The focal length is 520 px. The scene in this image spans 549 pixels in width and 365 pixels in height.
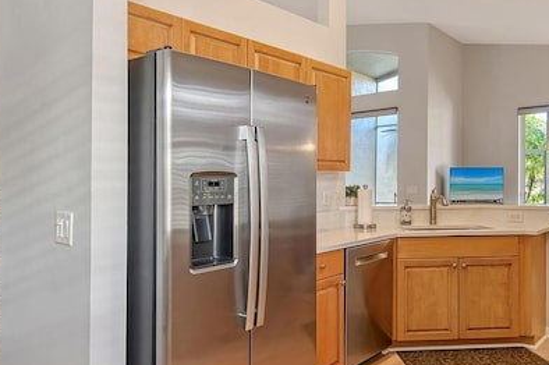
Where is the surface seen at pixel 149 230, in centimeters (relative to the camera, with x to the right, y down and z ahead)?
(-43, 17, 183)

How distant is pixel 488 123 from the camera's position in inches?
312

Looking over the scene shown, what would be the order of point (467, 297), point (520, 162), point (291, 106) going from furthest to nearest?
point (520, 162), point (467, 297), point (291, 106)

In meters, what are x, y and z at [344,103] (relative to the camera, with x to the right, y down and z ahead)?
(0.52, -0.58, 3.85)

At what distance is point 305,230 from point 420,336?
1750mm

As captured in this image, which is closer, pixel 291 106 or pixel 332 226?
pixel 291 106

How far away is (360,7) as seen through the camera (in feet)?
20.3

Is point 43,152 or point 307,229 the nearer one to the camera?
point 43,152

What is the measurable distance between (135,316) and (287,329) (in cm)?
71

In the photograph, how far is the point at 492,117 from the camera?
7881mm

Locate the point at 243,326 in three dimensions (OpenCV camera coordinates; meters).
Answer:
(-0.12, 0.56, 2.03)

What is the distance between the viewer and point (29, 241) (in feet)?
6.82

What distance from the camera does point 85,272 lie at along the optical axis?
5.84ft

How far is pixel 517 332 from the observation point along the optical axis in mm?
3724

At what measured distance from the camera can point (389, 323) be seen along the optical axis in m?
3.56

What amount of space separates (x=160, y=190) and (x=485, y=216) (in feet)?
10.7

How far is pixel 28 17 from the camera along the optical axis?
6.90 ft

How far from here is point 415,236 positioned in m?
3.61

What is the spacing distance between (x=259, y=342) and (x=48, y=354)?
31.4 inches

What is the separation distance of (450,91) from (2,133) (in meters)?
6.66

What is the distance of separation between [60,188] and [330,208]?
7.81ft

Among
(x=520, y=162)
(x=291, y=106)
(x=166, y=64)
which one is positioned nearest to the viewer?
(x=166, y=64)

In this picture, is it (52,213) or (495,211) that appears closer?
(52,213)
